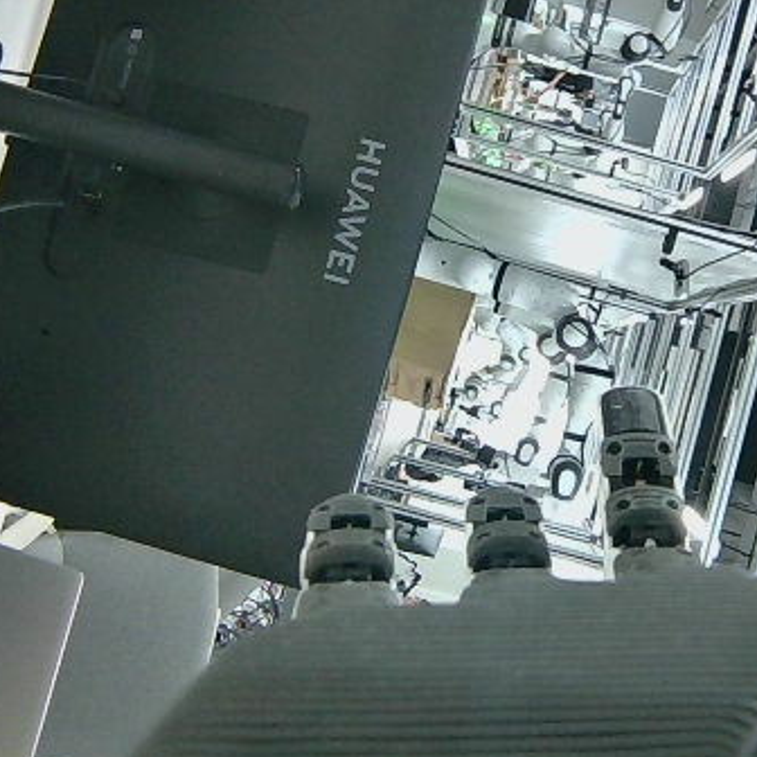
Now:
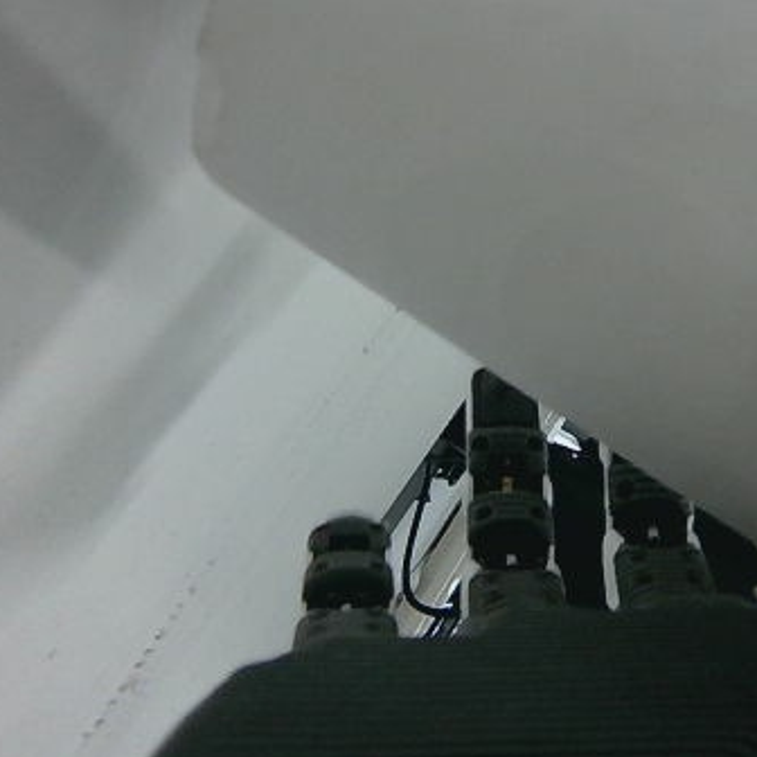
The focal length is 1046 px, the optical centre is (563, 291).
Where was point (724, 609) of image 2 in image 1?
on the gripper
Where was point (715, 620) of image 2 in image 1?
on the gripper
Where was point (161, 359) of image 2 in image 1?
out of view
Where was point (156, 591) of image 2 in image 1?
out of view
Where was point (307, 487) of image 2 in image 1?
out of view
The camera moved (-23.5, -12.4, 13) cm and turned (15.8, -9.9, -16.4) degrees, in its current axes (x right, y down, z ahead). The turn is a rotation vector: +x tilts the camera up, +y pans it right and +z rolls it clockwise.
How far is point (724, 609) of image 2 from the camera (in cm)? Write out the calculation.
Same point in image 1: it moves with the camera, so can't triangulate
Depth ≈ 10.2 cm
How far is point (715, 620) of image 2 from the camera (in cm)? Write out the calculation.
Same point in image 1: it moves with the camera, so can't triangulate
Depth ≈ 9.9 cm
